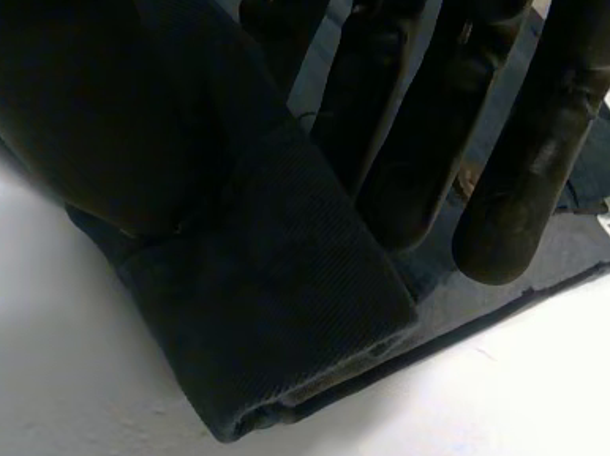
Between the surface at (553, 395) and the surface at (78, 370), the one closer to the camera is the surface at (78, 370).
From the viewpoint of this photo, the surface at (568, 415) is 19.1 cm away.
The photo places the surface at (375, 385) at a depth of 15.2 cm.
The distance separating the surface at (3, 216) and the surface at (375, 385) is roughly 9.3 cm.
The surface at (444, 365) is at a depth of 17.4 cm.
For the surface at (3, 216) versus the surface at (394, 429), the deeper object is the surface at (394, 429).
distance from the surface at (78, 370) to the surface at (553, 395) is roughly 14.7 cm
